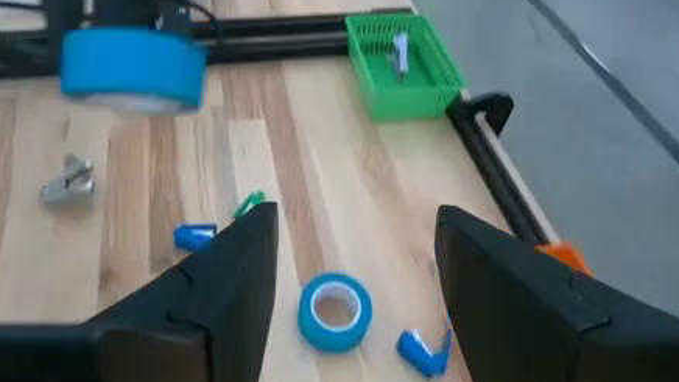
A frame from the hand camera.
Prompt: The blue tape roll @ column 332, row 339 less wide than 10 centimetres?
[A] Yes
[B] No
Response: [A] Yes

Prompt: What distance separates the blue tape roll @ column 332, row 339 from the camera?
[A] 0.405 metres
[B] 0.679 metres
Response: [A] 0.405 metres

